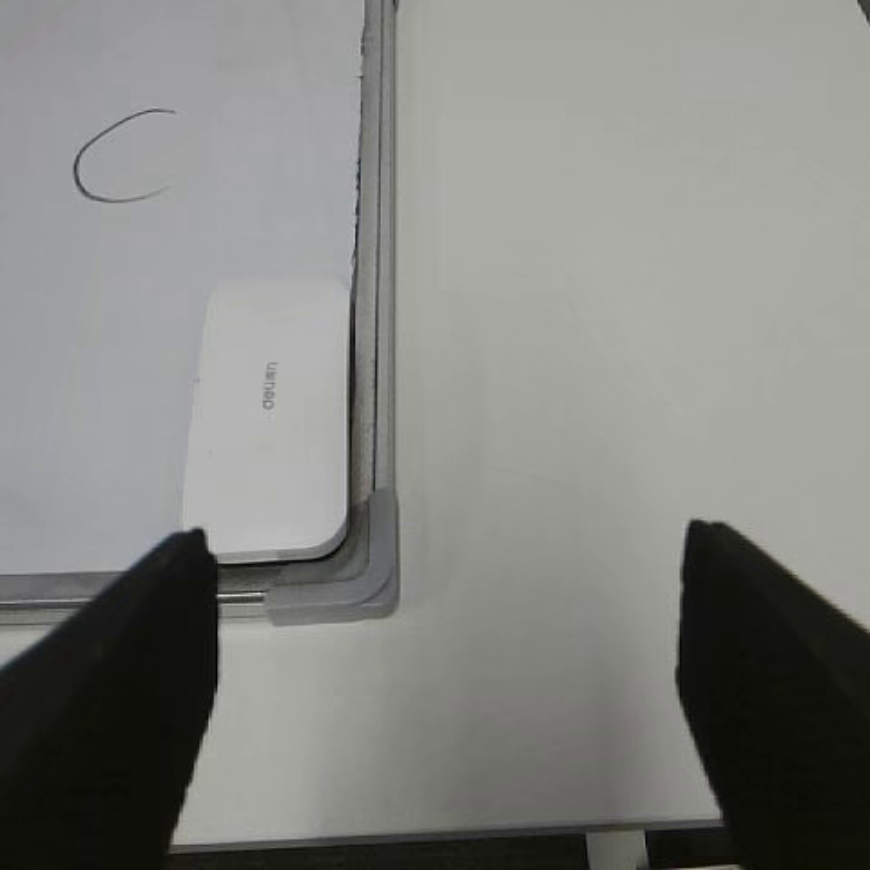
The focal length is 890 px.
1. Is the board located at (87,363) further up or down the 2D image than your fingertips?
up
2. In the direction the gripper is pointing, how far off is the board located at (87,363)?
27.3 cm
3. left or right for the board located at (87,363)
left
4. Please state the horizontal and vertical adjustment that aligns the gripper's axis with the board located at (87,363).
left 15.4 cm, down 7.5 cm
